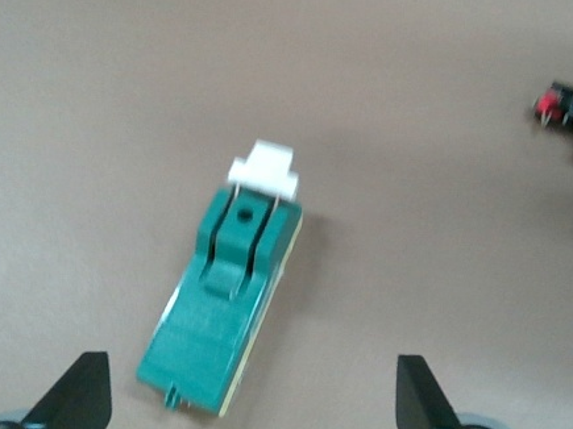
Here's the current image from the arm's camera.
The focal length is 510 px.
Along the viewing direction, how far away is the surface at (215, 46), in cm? 39.0 centimeters.
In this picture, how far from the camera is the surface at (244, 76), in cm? 37.4 centimeters.
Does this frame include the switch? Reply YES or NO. YES.
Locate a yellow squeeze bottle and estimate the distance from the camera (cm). I can't find the yellow squeeze bottle in this picture.
